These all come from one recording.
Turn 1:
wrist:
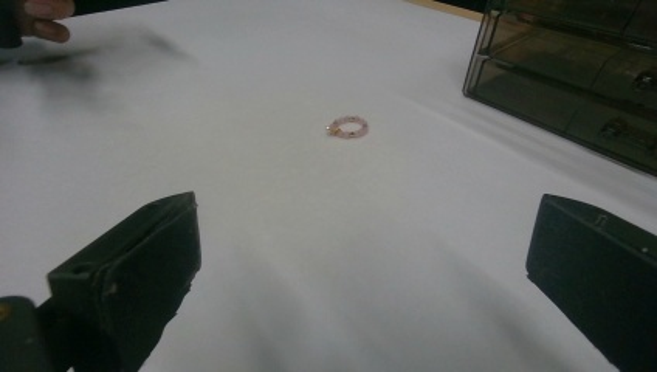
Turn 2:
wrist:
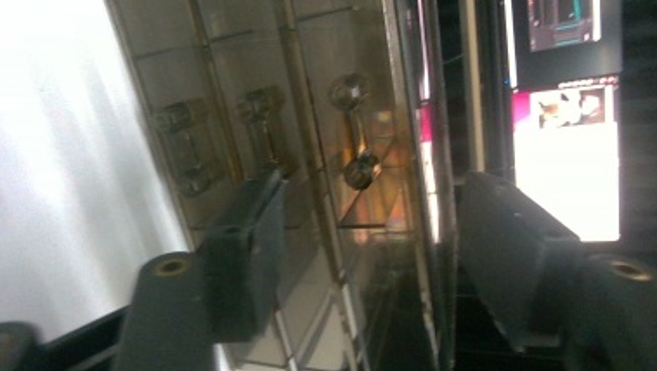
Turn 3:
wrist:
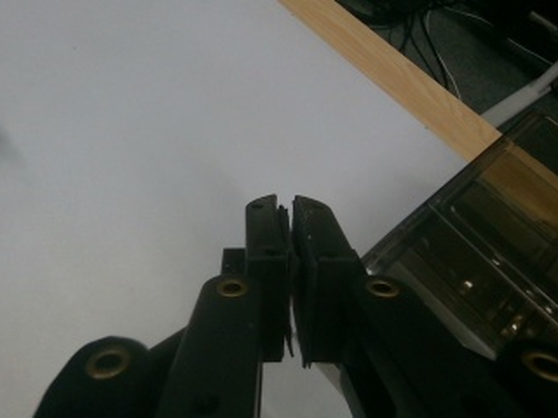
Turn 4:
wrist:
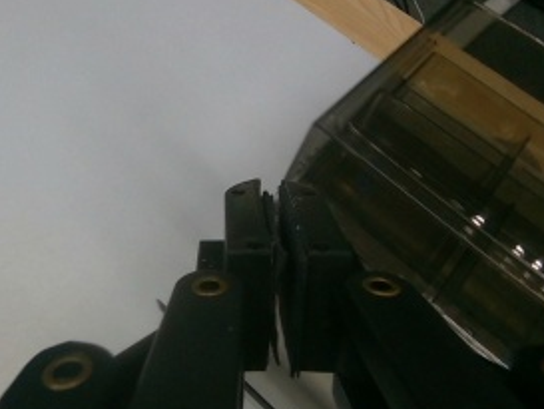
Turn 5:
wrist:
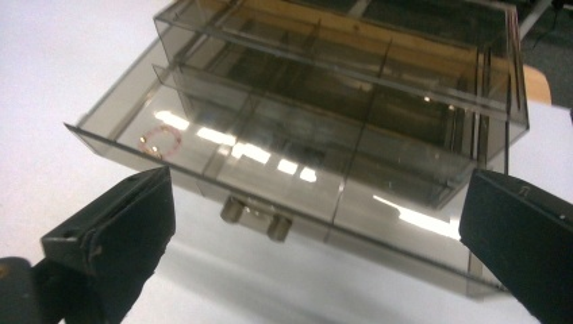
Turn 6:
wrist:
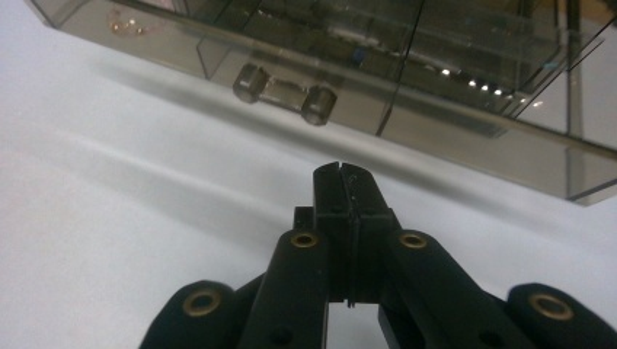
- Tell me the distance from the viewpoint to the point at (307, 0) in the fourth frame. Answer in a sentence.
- From the lens, the point at (307, 0) in the fourth frame is about 392mm away.
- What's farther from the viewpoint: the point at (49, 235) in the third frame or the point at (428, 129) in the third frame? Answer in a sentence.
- Between the point at (49, 235) in the third frame and the point at (428, 129) in the third frame, the object deeper in the scene is the point at (428, 129) in the third frame.
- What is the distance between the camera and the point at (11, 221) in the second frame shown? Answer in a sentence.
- The point at (11, 221) in the second frame shown is at a depth of 107mm.
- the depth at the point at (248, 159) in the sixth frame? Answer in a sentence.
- The picture puts the point at (248, 159) in the sixth frame at a depth of 186mm.
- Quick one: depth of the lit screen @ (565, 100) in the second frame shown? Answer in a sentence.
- The camera sees the lit screen @ (565, 100) in the second frame shown at a depth of 1465mm.
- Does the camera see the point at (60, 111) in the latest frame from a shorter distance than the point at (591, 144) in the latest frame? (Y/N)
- N
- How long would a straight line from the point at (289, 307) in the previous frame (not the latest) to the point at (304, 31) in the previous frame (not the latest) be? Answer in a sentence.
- The real-world distance between the point at (289, 307) in the previous frame (not the latest) and the point at (304, 31) in the previous frame (not the latest) is approximately 249mm.
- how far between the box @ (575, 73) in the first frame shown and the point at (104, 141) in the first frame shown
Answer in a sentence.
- The real-world distance between the box @ (575, 73) in the first frame shown and the point at (104, 141) in the first frame shown is approximately 328mm.
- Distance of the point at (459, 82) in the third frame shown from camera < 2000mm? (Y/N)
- Y
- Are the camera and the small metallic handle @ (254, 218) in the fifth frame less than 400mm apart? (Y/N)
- Y
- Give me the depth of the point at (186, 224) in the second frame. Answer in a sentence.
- The point at (186, 224) in the second frame sits 162mm from the camera.
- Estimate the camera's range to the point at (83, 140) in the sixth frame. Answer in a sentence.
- The range from the camera to the point at (83, 140) in the sixth frame is 183mm.
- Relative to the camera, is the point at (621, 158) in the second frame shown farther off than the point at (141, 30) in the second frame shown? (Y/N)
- Y
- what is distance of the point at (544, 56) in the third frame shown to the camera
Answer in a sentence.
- The point at (544, 56) in the third frame shown lies at roughly 1560mm from the camera.
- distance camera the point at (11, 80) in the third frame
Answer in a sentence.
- The point at (11, 80) in the third frame lies at roughly 307mm from the camera.
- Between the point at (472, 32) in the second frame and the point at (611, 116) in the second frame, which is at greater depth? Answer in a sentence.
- Comparing the point at (611, 116) in the second frame and the point at (472, 32) in the second frame, the more distant object is the point at (611, 116) in the second frame.
